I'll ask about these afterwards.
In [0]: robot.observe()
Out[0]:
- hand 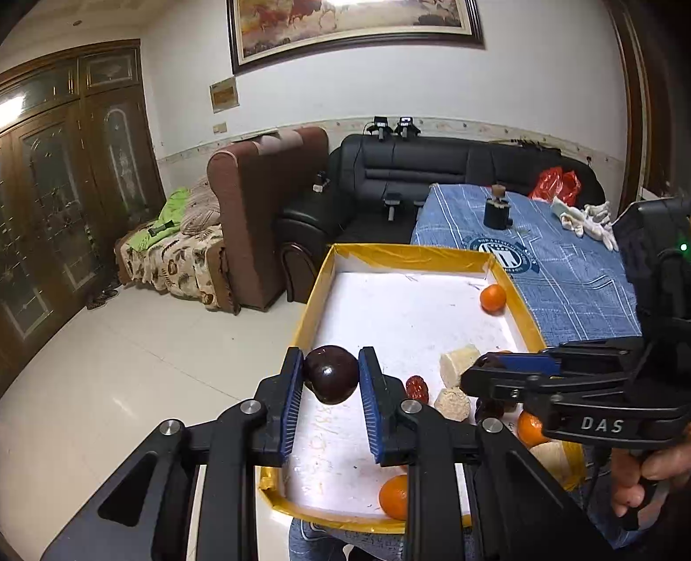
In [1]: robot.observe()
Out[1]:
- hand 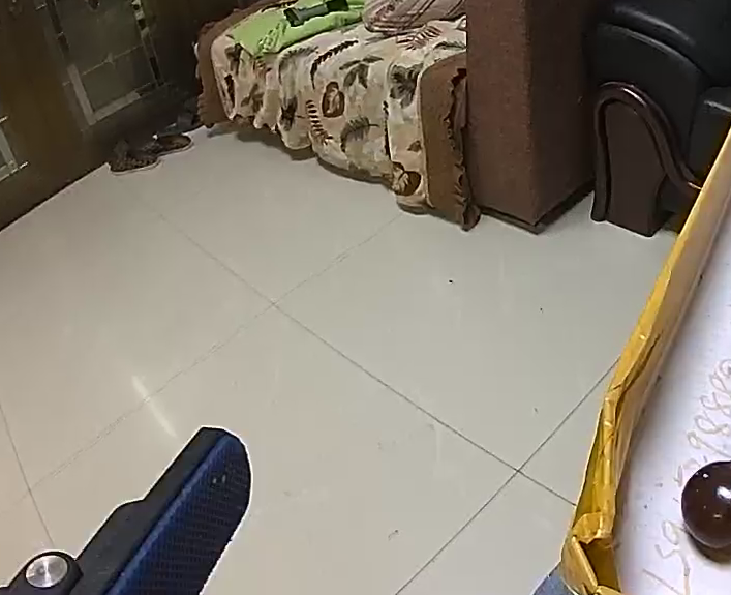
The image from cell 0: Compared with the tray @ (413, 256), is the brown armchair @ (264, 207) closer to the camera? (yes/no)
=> No
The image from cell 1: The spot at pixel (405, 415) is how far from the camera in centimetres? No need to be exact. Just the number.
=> 123
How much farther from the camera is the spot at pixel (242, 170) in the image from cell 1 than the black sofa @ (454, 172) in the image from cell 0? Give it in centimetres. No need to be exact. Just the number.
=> 78
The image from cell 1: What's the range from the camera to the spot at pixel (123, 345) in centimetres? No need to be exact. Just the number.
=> 163
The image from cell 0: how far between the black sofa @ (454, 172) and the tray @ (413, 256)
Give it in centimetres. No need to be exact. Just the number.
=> 134
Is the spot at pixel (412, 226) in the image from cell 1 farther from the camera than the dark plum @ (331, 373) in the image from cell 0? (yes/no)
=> Yes
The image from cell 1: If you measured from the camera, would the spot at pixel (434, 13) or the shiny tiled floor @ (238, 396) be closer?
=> shiny tiled floor @ (238, 396)
